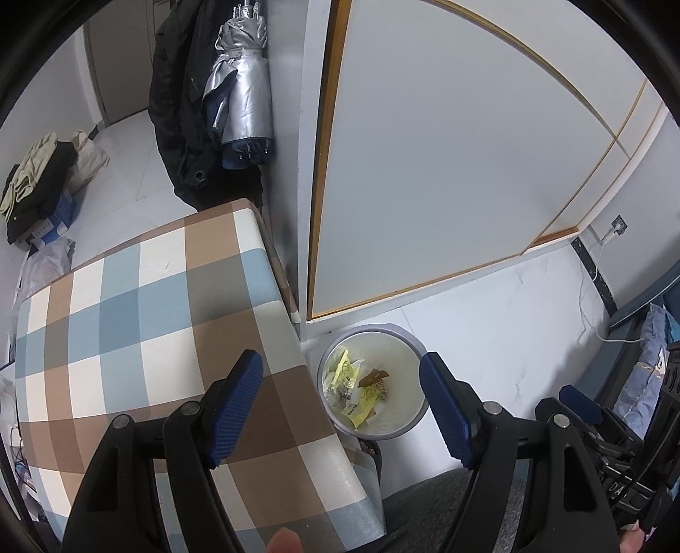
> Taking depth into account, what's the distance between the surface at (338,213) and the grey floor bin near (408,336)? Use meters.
0.268 metres
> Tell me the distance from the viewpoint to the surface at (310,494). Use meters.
0.160 metres
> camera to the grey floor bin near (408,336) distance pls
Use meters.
0.456 metres
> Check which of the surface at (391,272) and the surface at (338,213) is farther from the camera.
the surface at (391,272)
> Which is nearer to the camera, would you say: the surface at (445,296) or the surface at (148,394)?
the surface at (148,394)
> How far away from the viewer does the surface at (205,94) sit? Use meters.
0.199 metres
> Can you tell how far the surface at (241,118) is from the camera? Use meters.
0.229 metres
